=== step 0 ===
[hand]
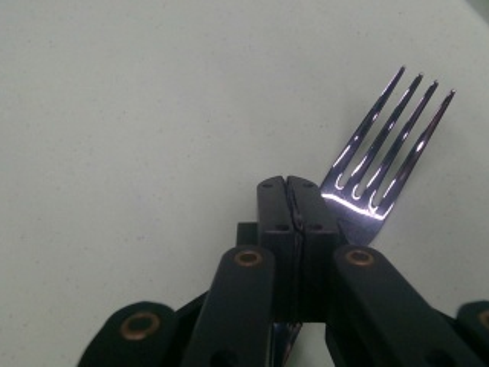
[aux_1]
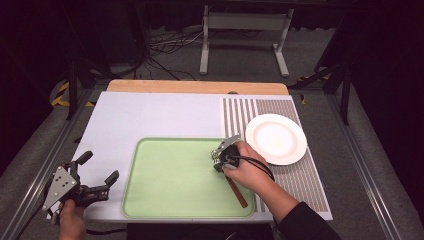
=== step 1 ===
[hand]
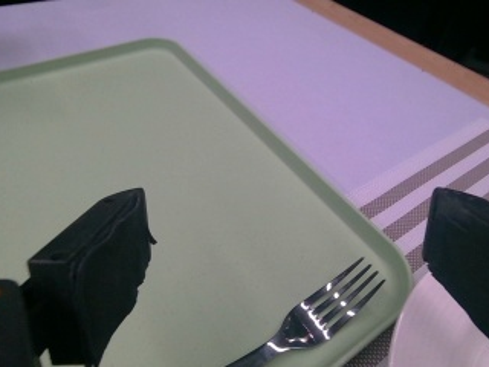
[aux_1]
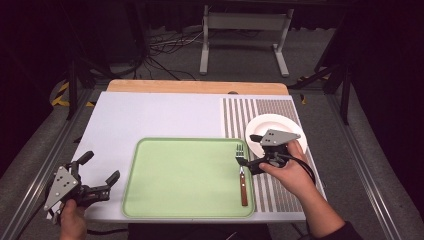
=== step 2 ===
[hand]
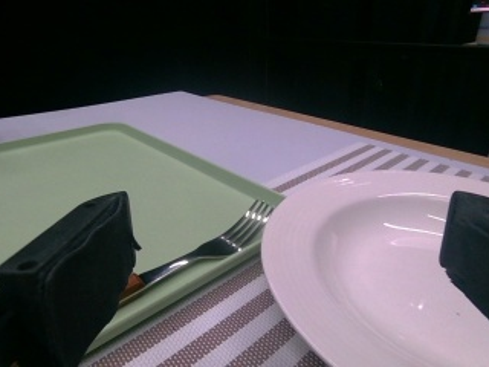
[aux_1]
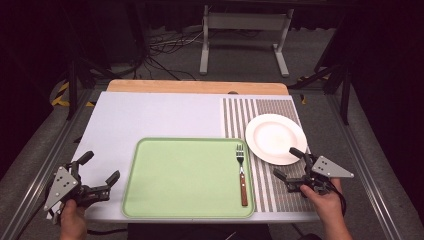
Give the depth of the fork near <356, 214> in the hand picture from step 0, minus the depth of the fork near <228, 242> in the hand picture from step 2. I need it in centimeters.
-14.6 centimetres
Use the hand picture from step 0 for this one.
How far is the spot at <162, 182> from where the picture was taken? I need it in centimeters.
Roughly 12.4 centimetres
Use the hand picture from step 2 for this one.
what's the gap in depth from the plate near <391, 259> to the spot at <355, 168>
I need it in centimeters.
Roughly 14.7 centimetres
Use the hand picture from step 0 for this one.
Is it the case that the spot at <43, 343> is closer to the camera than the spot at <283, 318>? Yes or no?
No
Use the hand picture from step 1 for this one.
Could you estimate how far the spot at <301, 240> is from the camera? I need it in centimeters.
Roughly 22.1 centimetres
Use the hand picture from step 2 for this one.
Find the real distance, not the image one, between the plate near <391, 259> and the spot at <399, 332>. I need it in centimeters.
Roughly 5.8 centimetres
